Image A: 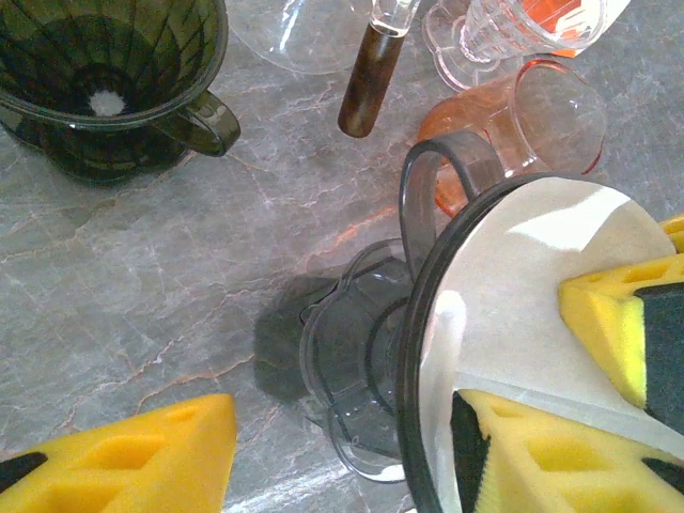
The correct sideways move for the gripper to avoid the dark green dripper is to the right.
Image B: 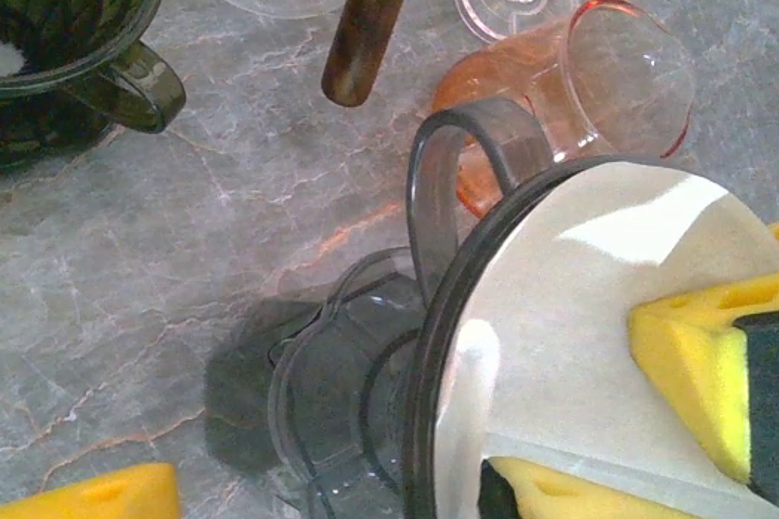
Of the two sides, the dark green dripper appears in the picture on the left.
